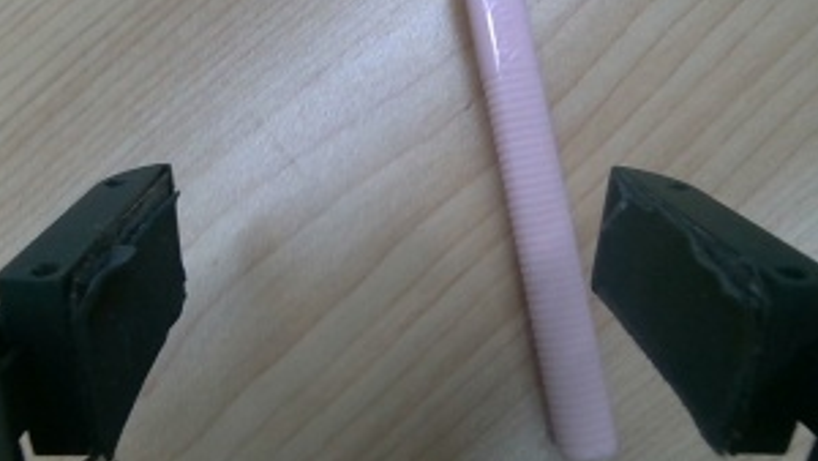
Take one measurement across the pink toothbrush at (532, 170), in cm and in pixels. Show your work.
Actual size ≈ 1.2 cm
Edge pixels: (503, 177), (559, 165)
Apparent size = √((559 - 503)² + (177 - 165)²) = 57 px
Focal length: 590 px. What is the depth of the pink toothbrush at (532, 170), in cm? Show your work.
Distance = focal length × actual size / apparent size = 590 × 1.2 / 57 = 12.4 cm
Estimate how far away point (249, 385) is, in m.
0.135
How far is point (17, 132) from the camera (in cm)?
13.9
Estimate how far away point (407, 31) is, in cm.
13.9
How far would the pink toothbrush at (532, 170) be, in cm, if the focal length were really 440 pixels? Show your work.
Distance = focal length × actual size / apparent size = 440 × 1.2 / 57 = 9.3 cm
